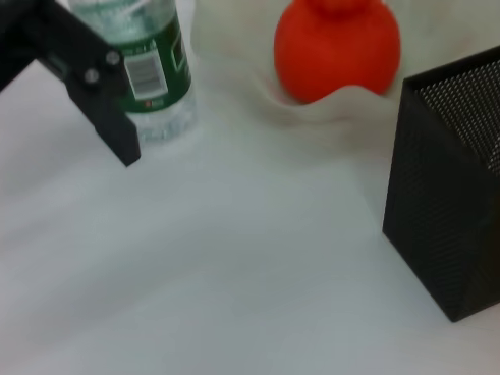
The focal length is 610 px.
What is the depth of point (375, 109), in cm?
37.8
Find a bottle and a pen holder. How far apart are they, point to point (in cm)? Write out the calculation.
Bottle: pixel (142, 28), depth ~ 35.1 cm
Pen holder: pixel (486, 223), depth ~ 25.8 cm
Offset across the image ~ 19.9 cm
Depth offset = 35.1 - 25.8 = 9.3 cm
Straight-line distance = sqrt(offset across the image**2 + depth offset**2) = sqrt(19.9**2 + 9.3**2) = 22.0 cm
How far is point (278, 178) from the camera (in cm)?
39.6
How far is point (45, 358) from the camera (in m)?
0.329
